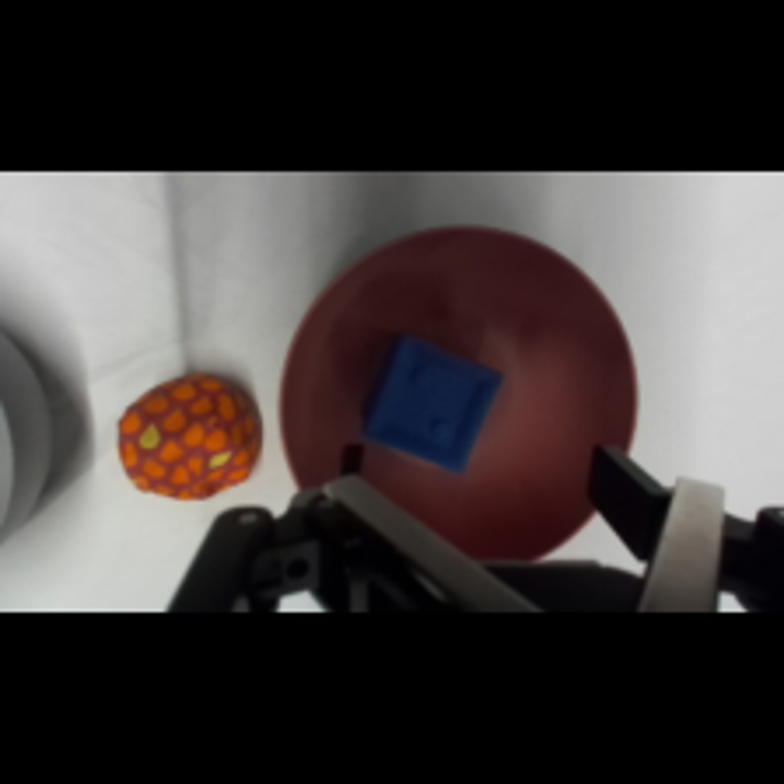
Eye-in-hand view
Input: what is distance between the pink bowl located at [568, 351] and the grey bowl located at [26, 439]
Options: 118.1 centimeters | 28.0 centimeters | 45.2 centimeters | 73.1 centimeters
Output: 28.0 centimeters
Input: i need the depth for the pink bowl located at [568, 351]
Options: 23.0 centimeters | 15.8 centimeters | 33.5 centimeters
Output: 23.0 centimeters
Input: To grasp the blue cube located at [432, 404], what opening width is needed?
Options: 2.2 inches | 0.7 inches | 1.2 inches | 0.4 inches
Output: 2.2 inches
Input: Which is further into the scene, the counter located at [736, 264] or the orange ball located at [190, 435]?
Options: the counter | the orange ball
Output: the counter
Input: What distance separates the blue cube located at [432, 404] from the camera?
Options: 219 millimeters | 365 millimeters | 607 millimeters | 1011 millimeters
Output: 219 millimeters
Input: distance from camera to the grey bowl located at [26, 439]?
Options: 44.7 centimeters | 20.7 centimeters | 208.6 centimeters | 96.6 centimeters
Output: 20.7 centimeters
